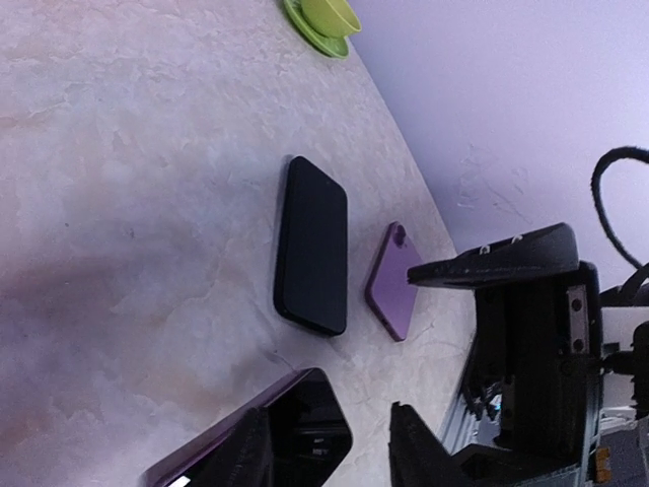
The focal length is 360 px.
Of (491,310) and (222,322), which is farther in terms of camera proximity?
(222,322)

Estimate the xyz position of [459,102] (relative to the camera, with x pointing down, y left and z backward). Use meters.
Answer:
(-0.273, -0.260, -0.626)

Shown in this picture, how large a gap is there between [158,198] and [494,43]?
0.659 meters

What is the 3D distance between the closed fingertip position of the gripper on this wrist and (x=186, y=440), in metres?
0.103

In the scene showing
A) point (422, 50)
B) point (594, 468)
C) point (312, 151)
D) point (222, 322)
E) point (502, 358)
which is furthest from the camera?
point (594, 468)

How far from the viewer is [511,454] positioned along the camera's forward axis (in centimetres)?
14.2

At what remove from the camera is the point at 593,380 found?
0.125m

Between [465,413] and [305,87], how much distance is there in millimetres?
465

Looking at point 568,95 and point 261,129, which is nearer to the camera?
point 261,129

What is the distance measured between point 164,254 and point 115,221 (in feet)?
0.109

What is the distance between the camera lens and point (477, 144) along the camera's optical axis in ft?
2.074

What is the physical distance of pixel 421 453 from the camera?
0.219 ft

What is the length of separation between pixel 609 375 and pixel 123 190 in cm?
26.9

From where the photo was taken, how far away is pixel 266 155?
0.940 feet

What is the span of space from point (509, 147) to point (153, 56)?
2.010ft

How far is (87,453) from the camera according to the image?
112mm

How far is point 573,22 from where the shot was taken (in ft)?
1.526

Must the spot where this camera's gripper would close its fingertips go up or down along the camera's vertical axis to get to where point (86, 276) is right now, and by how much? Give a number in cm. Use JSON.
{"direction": "up", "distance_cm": 3.5}

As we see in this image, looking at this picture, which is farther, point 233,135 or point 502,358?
point 233,135

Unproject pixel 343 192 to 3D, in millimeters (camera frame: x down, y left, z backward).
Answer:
(-50, -17, -344)

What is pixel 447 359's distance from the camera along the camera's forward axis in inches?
17.17

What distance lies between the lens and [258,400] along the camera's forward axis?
19.7 centimetres

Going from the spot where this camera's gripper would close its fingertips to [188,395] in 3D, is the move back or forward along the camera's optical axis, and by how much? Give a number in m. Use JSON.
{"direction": "forward", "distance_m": 0.069}

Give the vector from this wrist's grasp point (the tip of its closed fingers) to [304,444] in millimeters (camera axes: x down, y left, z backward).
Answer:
(75, 14, -106)

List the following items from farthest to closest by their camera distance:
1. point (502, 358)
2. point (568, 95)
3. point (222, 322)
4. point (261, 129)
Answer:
1. point (568, 95)
2. point (261, 129)
3. point (222, 322)
4. point (502, 358)

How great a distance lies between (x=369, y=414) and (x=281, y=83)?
329 millimetres

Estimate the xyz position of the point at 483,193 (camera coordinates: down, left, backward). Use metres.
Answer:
(-0.099, -0.309, -0.653)
